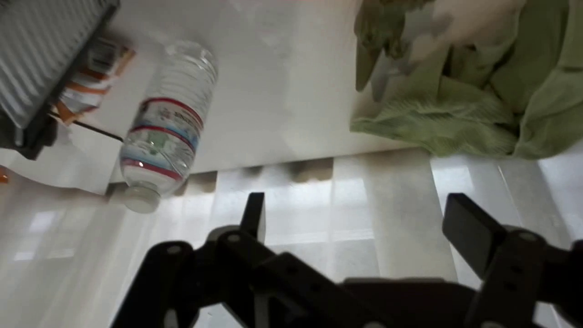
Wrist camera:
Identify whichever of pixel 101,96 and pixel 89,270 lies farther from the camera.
pixel 89,270
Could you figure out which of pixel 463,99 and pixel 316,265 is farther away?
pixel 316,265
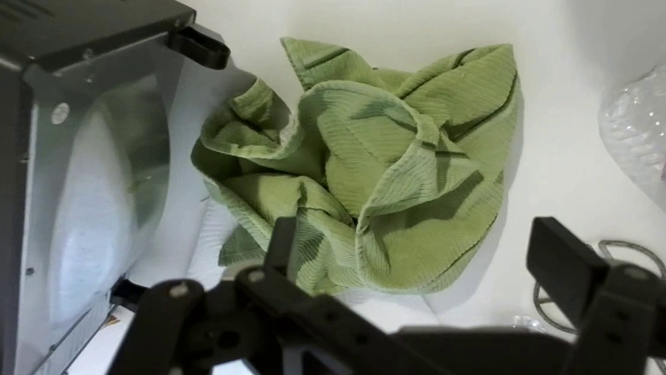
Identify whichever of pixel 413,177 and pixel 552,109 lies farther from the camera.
pixel 552,109
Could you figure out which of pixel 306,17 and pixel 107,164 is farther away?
pixel 306,17
